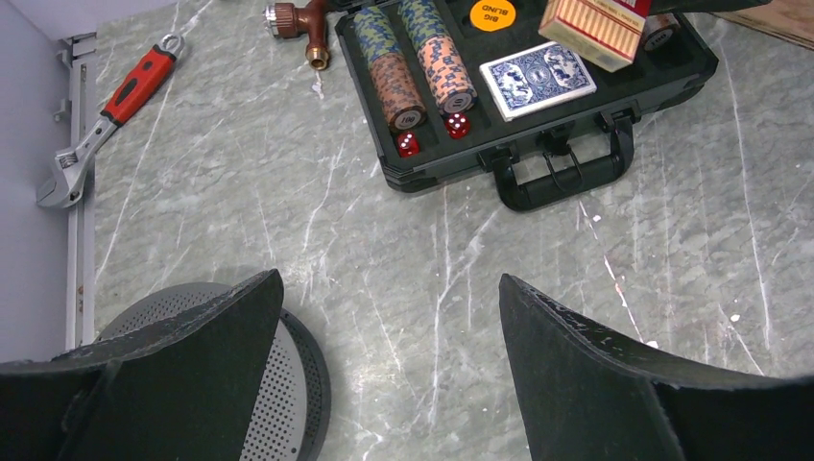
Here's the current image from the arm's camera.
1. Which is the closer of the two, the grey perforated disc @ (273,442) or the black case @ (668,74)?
The grey perforated disc
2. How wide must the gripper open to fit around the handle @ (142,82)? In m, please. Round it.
0.04 meters
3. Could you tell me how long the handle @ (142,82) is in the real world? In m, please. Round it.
0.13 meters
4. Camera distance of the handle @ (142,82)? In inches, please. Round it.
19 inches
